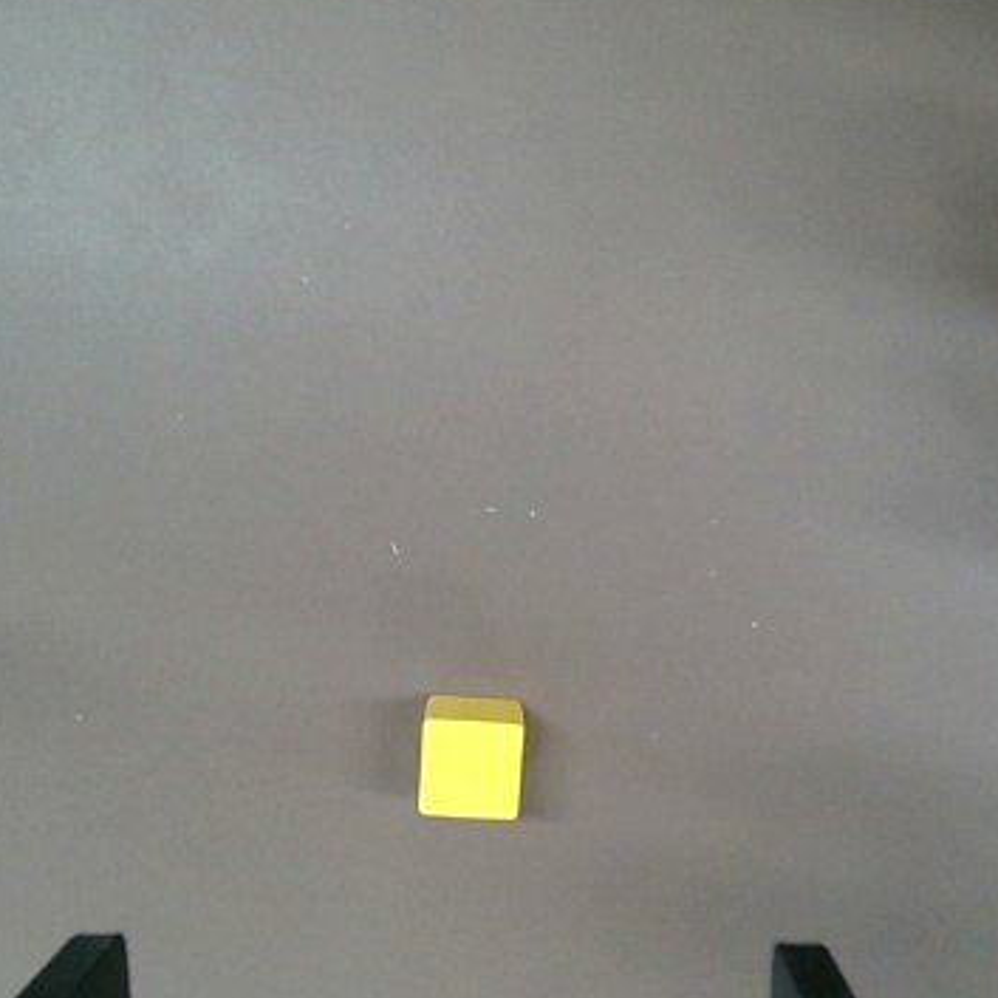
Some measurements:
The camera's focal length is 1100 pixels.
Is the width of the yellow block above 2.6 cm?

Yes

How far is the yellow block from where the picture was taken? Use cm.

53.7

